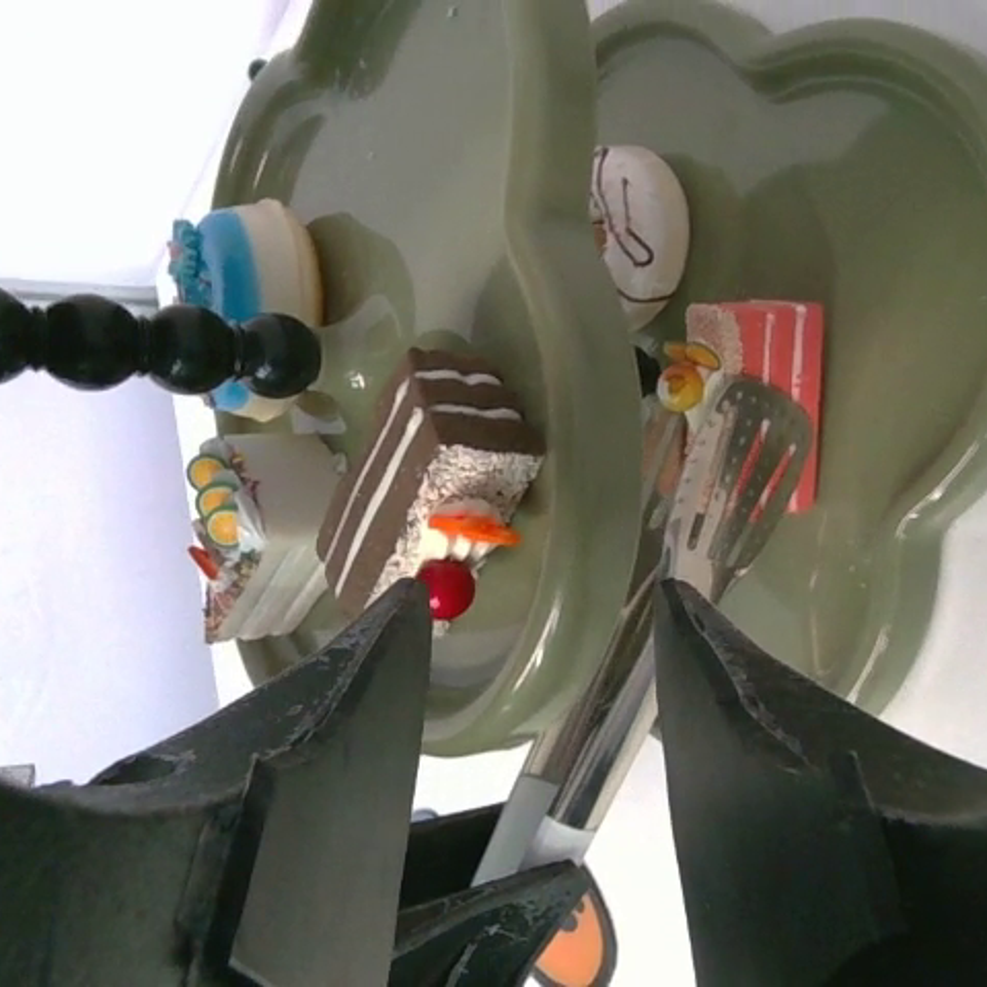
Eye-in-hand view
(1) Ranked by vertical place in the image, with rank 1 nearest the top edge, which of the blue-and-white round toy sweet or the cherry seen at (451, 580) has the lower-numbered rank?
Solution: the blue-and-white round toy sweet
(2) If a marble started at the blue-and-white round toy sweet and rolled straight toward the left edge of the photo, would it cross the photo's centre line?
Solution: no
(3) Tallying items from right to left across the image, does the blue-and-white round toy sweet get tallied before the cherry seen at (451, 580)?
Solution: no
(4) Rotate this image 180 degrees: would the blue-and-white round toy sweet then appear higher than the cherry seen at (451, 580)?
Solution: no
